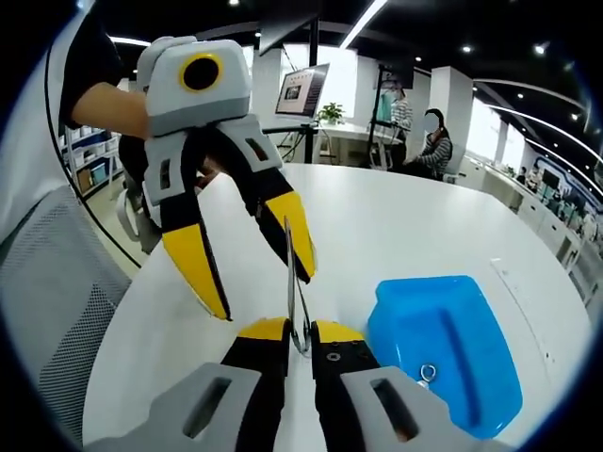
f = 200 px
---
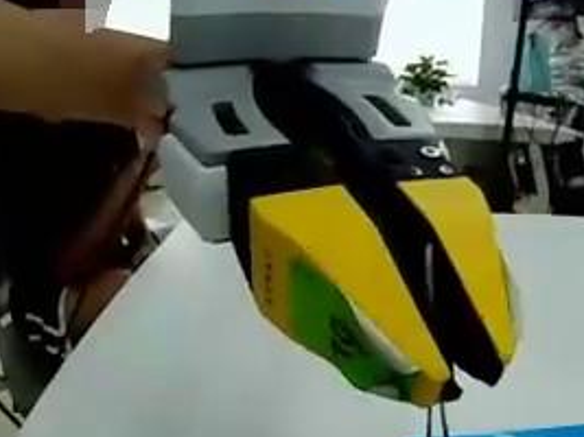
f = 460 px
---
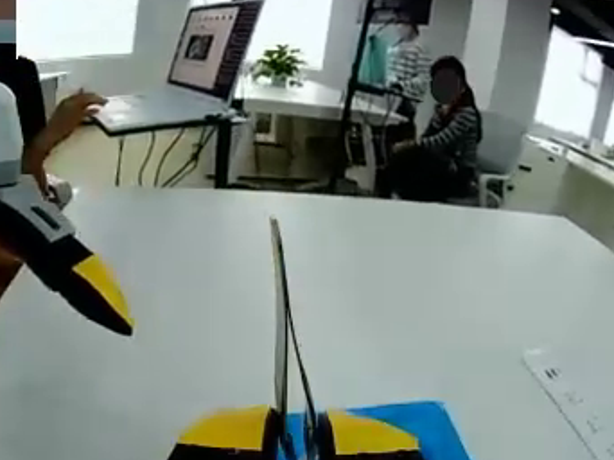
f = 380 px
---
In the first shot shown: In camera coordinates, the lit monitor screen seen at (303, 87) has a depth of 63.1 centimeters.
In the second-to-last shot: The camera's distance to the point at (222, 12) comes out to 14.0 centimeters.
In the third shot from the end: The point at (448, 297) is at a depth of 16.1 centimeters.
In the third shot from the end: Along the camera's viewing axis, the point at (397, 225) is 32.6 centimeters out.
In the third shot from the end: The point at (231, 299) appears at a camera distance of 18.5 centimeters.
